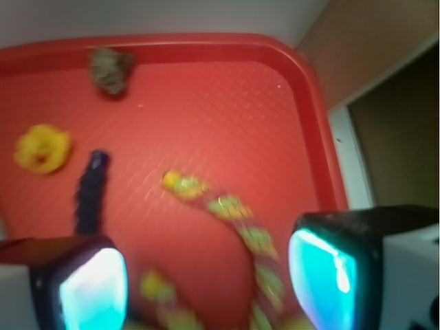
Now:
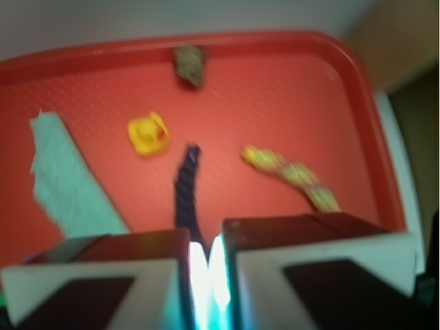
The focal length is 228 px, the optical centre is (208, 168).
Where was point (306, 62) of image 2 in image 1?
[251, 72]
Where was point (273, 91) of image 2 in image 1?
[209, 104]
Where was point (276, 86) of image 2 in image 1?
[212, 98]
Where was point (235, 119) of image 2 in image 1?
[158, 135]
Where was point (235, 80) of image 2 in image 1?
[163, 89]
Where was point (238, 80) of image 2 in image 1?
[167, 90]
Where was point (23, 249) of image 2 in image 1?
out of view
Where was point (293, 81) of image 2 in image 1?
[234, 93]
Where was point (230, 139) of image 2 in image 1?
[150, 159]
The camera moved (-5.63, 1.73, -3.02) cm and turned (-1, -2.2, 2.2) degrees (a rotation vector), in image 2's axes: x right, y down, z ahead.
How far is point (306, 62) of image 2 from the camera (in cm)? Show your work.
Match in image 1: (251, 72)
Lens distortion: small
Without the rotation = (251, 72) rotated by (1, 2.2, -2.2) degrees = (257, 65)
Shift in x = 257 − 306 = -49 px
Pixels from centre = 257 − 208 = 49 px
Depth = (focal length × move right − pixels from centre × move ahead) ÷ shift = (228 × (-5.63) − 49 × (-3.02)) ÷ (-49) = (-1283.64 − (-147.98)) ÷ (-49) = -1135.66 ÷ (-49) = 23.2 cm
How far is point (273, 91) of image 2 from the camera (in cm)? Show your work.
Match in image 1: (209, 104)
Lens distortion: small
Without the rotation = (209, 104) rotated by (1, 2.2, -2.2) degrees = (215, 99)
Shift in x = 215 − 273 = -58 px
Pixels from centre = 215 − 208 = 7 px
Depth = (focal length × move right − pixels from centre × move ahead) ÷ shift = (228 × (-5.63) − 7 × (-3.02)) ÷ (-58) = (-1283.64 − (-21.14)) ÷ (-58) = -1262.5 ÷ (-58) = 21.8 cm
